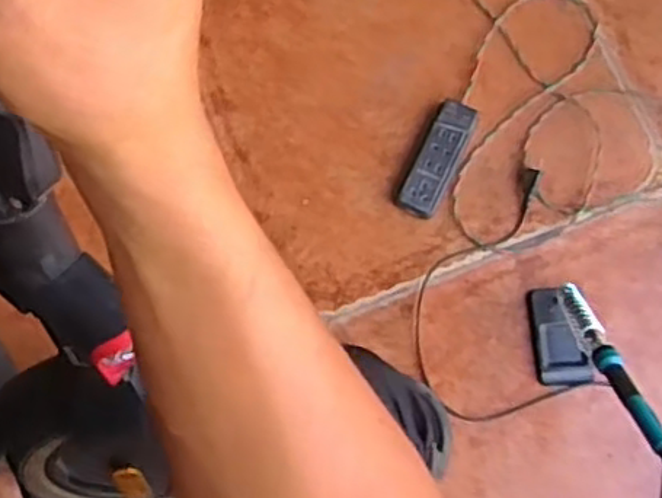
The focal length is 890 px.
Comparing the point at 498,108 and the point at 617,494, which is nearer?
the point at 617,494

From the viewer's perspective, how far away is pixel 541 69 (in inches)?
41.18

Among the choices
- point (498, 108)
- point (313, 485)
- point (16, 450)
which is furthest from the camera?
point (498, 108)

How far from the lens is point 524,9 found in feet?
3.49

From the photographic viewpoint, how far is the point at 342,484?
29.7cm

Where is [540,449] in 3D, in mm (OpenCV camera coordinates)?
(220, 210, 940)

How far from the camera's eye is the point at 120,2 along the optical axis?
0.732 ft

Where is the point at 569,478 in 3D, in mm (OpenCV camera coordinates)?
(248, 238, 933)

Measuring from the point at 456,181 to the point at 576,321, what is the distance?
207 millimetres

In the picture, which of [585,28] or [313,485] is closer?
[313,485]

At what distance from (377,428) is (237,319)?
0.241 ft

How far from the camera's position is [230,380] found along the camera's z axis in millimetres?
281

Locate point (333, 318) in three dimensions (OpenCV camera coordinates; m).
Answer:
(0.003, 0.076, 0.987)

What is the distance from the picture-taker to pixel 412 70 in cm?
102.9

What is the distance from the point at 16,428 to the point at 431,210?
488mm

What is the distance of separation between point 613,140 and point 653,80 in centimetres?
9.3

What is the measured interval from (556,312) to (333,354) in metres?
0.70

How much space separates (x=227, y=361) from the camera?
0.28 m

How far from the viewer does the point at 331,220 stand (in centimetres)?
100.0

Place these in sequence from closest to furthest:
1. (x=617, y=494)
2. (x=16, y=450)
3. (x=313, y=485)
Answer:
1. (x=313, y=485)
2. (x=16, y=450)
3. (x=617, y=494)

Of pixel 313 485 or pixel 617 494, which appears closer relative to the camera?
pixel 313 485

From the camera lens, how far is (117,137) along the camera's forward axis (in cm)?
23.6

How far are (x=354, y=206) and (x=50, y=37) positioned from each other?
31.21 inches
